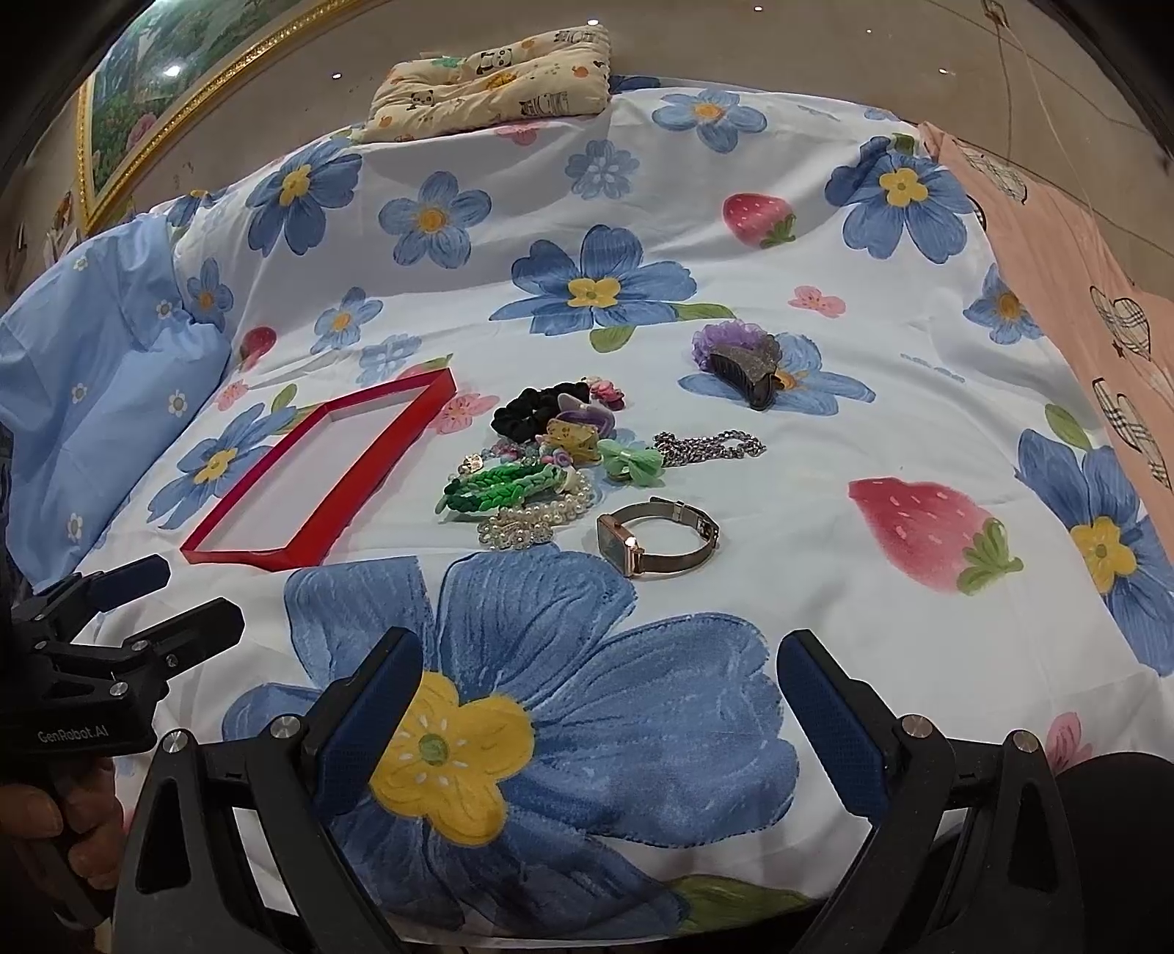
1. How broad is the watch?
66mm.
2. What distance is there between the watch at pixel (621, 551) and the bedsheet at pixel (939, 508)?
206mm.
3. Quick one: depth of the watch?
228mm.
